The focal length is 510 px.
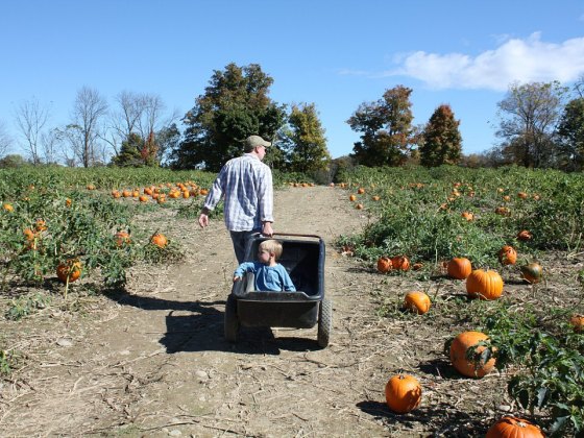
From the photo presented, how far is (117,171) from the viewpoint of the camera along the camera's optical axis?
2150 cm

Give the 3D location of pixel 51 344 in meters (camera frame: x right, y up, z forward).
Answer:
(-2.11, -1.10, 4.46)

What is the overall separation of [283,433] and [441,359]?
164 cm

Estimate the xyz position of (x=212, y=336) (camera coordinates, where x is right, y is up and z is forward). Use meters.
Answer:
(-0.75, -1.10, 4.79)

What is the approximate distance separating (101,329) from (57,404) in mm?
1463

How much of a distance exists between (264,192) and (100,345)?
2070mm

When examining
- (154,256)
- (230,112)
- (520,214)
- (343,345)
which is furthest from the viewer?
(230,112)

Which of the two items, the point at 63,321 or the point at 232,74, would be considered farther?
the point at 232,74

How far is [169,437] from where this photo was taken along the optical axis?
10.0 ft

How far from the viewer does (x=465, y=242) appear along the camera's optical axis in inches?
278

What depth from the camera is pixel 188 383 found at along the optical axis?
12.4ft

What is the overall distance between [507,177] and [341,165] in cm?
3647

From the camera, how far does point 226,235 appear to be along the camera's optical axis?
10.2m

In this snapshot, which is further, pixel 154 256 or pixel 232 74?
pixel 232 74

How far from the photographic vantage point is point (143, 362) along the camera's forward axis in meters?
4.23

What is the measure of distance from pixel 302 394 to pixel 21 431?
183cm

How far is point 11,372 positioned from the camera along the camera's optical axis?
3895 millimetres

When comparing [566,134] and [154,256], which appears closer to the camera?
[154,256]

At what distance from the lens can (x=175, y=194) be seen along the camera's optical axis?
627 inches

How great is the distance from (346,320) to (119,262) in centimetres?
262

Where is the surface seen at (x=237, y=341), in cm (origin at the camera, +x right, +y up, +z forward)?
(-50, -111, 460)

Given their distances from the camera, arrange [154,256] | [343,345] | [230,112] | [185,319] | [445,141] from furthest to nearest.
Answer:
[445,141], [230,112], [154,256], [185,319], [343,345]

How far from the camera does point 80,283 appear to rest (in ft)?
19.7
